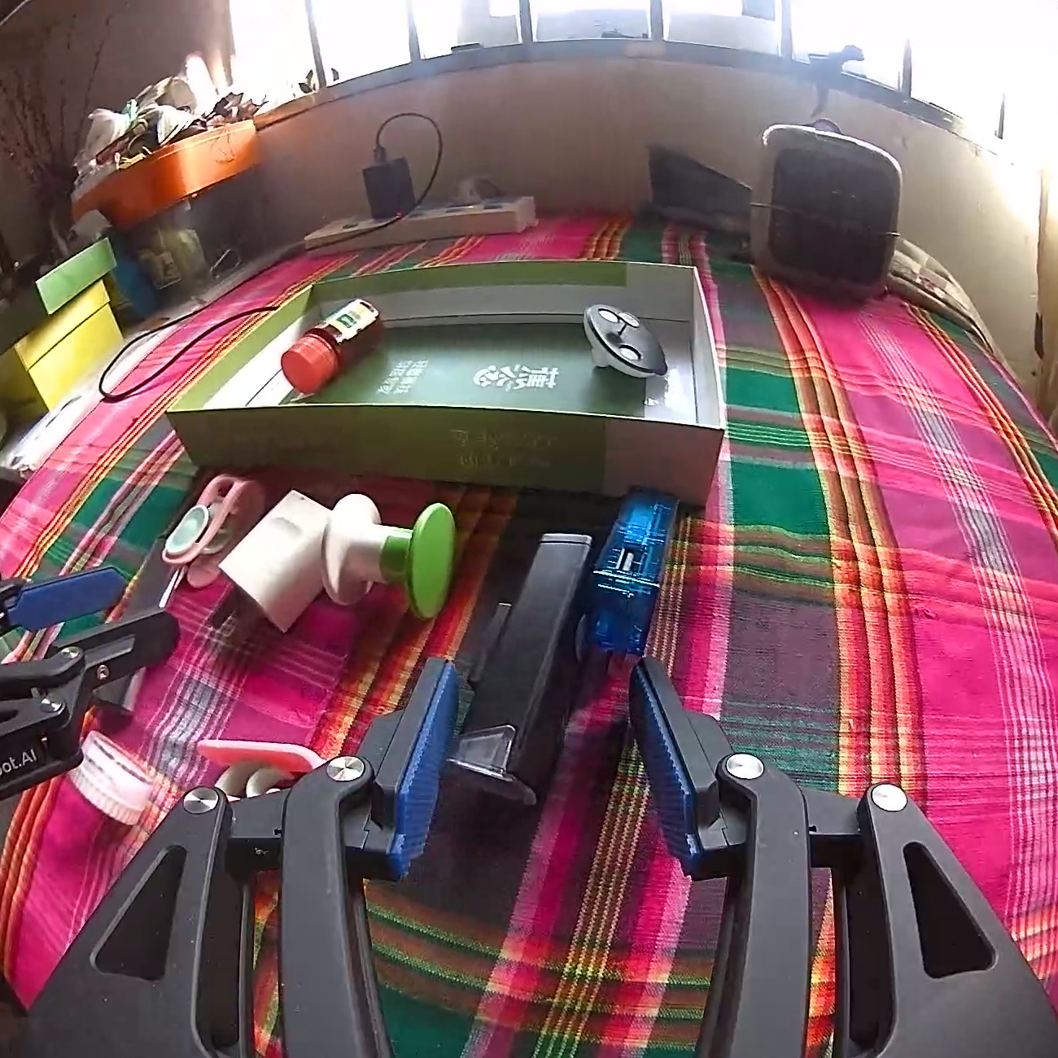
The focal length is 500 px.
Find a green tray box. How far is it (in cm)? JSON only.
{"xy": [461, 444], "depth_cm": 16.8}
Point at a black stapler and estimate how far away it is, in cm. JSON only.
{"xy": [543, 652], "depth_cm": 11.0}
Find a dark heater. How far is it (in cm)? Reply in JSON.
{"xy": [828, 212], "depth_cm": 25.6}
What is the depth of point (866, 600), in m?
0.139
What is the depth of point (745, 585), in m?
0.147
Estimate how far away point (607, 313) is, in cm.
21.9
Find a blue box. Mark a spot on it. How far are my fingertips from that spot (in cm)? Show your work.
Where the fingertips would meet: pixel (542, 685), depth: about 12.9 cm
Blue box: pixel (632, 570), depth: about 12.0 cm
Ahead = object depth - fingertip depth = 12.0 - 12.9 = -0.9 cm
Right of the fingertips: about 2.2 cm
Down from the fingertips: about -3.1 cm
Straight-line distance = sqrt(ahead^2 + right^2 + down^2) = sqrt((-0.9)^2 + 2.2^2 + (-3.1)^2) = 3.9 cm
